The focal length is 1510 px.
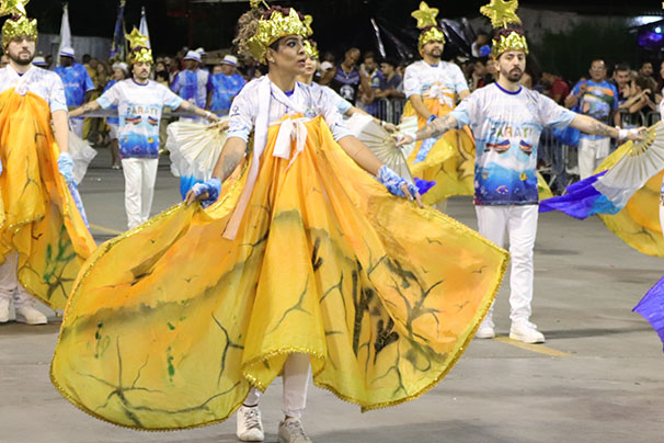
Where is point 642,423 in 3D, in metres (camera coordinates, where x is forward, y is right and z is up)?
(7.41, 1.51, -0.98)

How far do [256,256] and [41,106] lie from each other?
3.91 meters

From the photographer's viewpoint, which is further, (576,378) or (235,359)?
(576,378)

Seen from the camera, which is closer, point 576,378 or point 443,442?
point 443,442

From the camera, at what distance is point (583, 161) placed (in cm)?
1972

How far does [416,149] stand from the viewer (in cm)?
1379

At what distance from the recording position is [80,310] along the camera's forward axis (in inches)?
262

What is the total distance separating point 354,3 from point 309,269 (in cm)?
3629

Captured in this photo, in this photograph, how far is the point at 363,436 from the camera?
7028 millimetres

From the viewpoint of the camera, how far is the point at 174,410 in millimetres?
6611

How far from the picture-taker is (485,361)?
9.15 meters

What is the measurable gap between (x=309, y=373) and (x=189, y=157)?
1.67 metres

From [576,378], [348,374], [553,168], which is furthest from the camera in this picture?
[553,168]

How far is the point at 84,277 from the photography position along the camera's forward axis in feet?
21.7

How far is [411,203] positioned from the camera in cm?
698

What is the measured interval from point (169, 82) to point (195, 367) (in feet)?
72.8

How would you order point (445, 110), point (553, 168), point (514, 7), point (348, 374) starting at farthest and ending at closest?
point (553, 168) → point (445, 110) → point (514, 7) → point (348, 374)

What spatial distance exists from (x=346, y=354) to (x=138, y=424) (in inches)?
37.7

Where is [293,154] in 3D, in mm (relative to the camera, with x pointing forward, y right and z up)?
(6867, -177, 307)

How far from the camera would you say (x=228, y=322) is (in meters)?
6.74

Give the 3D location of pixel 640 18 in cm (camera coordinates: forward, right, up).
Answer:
(2851, 581, 383)

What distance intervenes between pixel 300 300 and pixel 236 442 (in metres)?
0.82

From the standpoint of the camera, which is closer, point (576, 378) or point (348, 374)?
point (348, 374)
